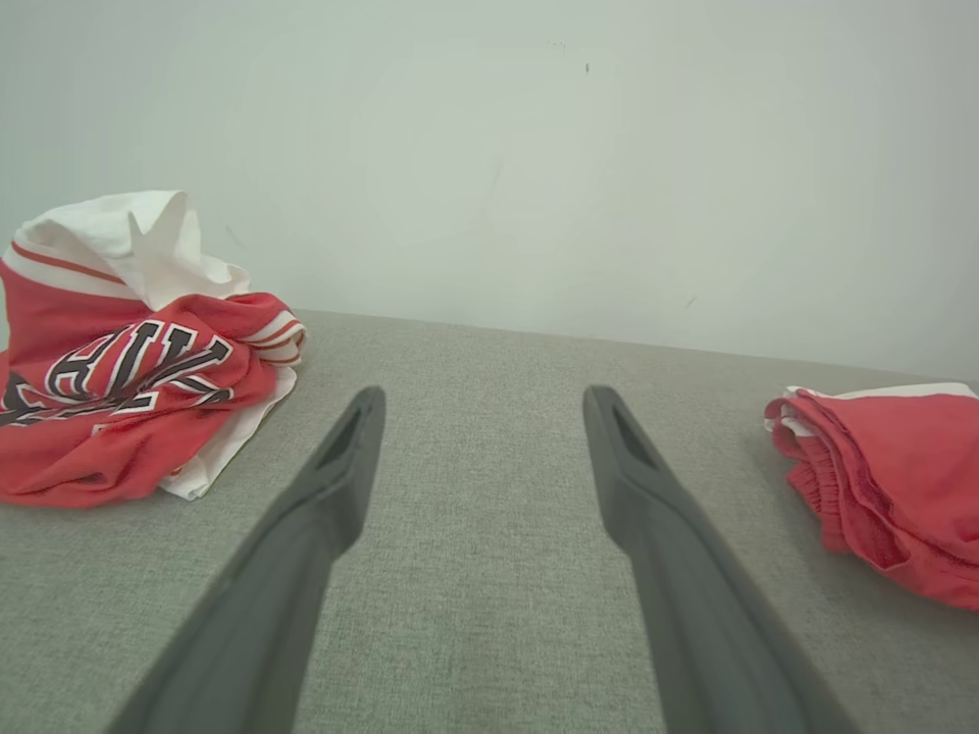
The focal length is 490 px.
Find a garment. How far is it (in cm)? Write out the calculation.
Pixel: (136, 380)
Opposite edges: (23, 504), (199, 242)
Size in pixels = √((199 − 23)² + (504 − 242)²) = 316 px
Physical size ≈ 16.4 cm
Depth = focal length × physical size ÷ size in pixels = 490 × 16.4 ÷ 316 = 25.4 cm
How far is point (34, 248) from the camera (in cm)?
22.4
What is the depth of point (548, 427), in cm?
32.2
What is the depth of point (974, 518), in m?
0.223
